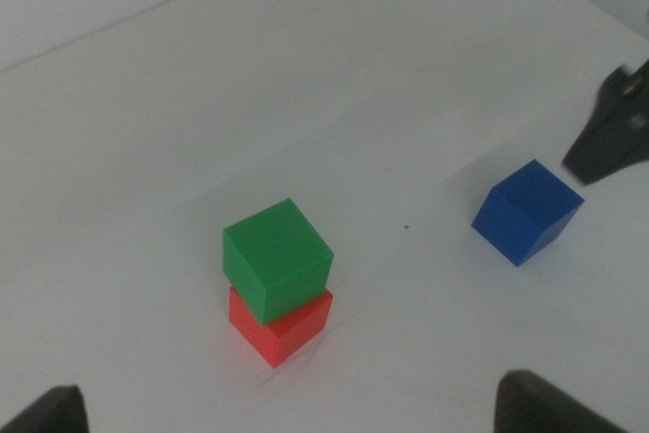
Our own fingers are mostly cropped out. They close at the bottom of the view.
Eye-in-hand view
Operator: Quick check: fingertips to the blue cube, along the approach axis, how far? A rough figure will do. Say it as you would aloud.
Robot: Thirty-six centimetres.
Operator: left/right distance from the fingertips to the blue cube
A rough figure will do. Say it as you would aloud.
Robot: Right eighteen centimetres.
